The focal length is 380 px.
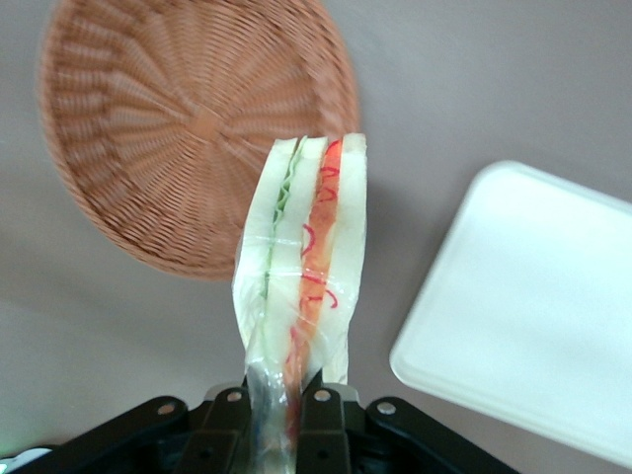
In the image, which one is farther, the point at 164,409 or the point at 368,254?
the point at 368,254

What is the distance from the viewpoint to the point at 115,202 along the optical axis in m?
0.39

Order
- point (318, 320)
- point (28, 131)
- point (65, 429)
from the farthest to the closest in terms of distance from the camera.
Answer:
1. point (65, 429)
2. point (28, 131)
3. point (318, 320)

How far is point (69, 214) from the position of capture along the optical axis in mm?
437

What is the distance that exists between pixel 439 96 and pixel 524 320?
9.85 inches

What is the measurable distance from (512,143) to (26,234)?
54.4 centimetres

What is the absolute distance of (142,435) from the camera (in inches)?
3.84

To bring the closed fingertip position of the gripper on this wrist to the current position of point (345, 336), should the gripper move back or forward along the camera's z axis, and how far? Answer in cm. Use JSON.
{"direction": "back", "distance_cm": 2.2}

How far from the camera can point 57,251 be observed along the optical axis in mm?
454

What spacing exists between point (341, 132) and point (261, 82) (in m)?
0.09

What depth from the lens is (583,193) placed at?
361mm

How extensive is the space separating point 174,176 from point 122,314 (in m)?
0.20

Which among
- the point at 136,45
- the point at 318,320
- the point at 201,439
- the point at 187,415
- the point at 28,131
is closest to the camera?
the point at 201,439

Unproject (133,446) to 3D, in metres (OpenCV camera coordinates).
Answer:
(-0.046, 0.051, 0.095)

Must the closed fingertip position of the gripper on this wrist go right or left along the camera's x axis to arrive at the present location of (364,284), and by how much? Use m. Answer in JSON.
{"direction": "right", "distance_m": 0.063}

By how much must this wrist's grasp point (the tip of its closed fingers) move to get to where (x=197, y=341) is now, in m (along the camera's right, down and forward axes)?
(-0.136, 0.069, 0.306)

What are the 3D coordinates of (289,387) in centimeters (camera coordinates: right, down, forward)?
(-0.9, 4.6, 12.2)

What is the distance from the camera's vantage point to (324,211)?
0.16 meters

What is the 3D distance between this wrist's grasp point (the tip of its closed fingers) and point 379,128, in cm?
26.9

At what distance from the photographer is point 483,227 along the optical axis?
383 millimetres

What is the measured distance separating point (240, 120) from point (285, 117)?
45mm

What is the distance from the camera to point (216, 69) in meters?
0.36

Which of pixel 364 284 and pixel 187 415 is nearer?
pixel 187 415

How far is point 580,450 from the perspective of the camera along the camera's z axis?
450mm

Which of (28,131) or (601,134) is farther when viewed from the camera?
(28,131)

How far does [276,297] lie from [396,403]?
0.05m

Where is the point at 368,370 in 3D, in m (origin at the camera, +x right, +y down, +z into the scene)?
(0.059, 0.152, 0.452)
